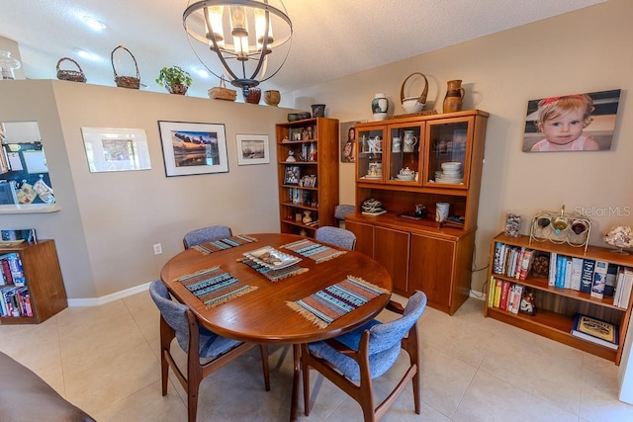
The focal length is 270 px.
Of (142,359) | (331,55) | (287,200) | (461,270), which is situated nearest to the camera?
(142,359)

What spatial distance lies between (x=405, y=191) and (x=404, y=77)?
118 cm

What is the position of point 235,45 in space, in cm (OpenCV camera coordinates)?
(-40, -81, 133)

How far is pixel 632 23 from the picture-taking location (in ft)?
5.64

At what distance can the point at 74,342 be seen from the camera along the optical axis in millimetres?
2158

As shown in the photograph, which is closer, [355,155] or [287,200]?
[355,155]

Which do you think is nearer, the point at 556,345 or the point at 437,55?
the point at 556,345

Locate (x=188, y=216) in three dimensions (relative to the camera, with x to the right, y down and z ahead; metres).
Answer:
(-1.50, 0.07, 3.17)

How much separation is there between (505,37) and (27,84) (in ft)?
12.9

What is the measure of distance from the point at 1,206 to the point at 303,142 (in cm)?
308

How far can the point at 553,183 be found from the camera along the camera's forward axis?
2111mm

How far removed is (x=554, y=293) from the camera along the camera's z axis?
2.01 m

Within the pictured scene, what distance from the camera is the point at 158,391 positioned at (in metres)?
1.69

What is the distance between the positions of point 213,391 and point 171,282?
2.46 feet

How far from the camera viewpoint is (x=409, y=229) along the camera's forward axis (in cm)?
249

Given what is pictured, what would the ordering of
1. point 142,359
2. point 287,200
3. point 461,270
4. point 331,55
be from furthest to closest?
point 287,200
point 331,55
point 461,270
point 142,359

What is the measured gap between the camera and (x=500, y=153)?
7.63ft

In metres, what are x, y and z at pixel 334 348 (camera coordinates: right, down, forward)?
(0.08, 0.62, 1.22)

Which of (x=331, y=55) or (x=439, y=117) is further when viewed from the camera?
(x=331, y=55)

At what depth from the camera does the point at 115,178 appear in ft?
8.68

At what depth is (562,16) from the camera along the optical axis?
75.9 inches

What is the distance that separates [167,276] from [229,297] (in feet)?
1.75

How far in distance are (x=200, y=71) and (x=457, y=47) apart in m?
3.40
